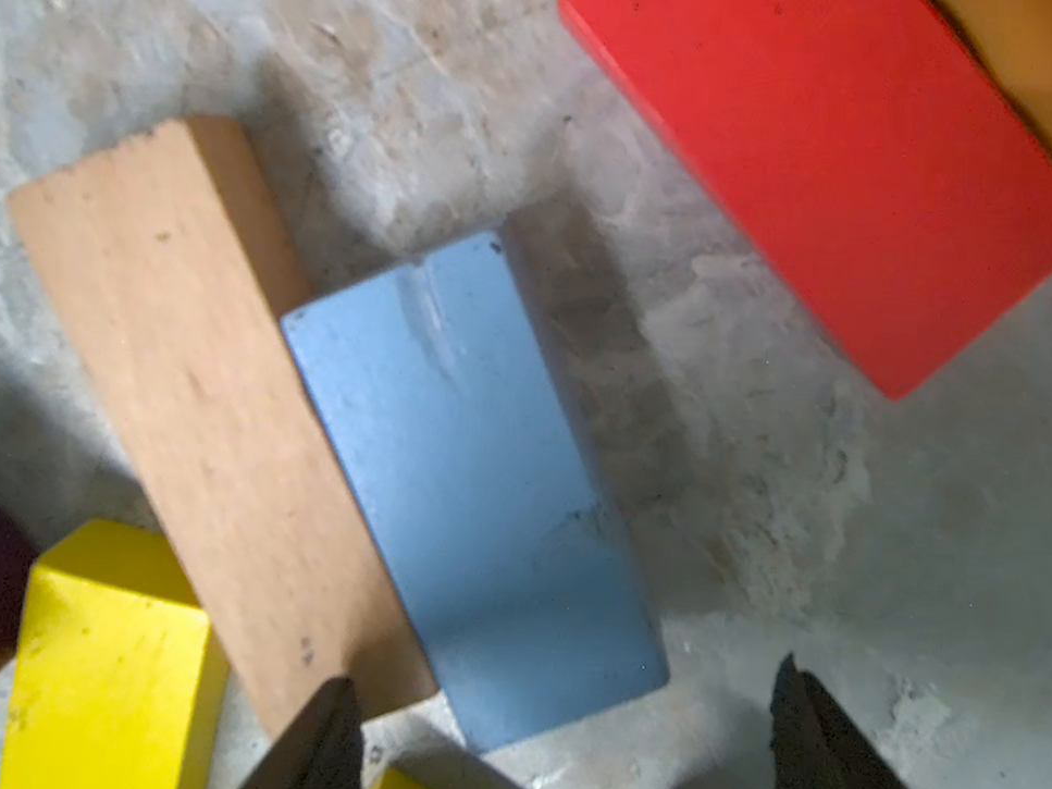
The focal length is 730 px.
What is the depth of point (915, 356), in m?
0.09
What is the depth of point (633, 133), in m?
0.10
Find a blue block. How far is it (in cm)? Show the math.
Pixel: (421, 356)
Edges: (390, 270), (573, 721)
Apparent span = sqrt((573 - 390)**2 + (721 - 270)**2) = 487 px
Actual span ~ 5.9 cm
Depth = focal length * actual span / apparent span = 730 * 5.9 / 487 = 8.8 cm
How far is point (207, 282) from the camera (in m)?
0.09
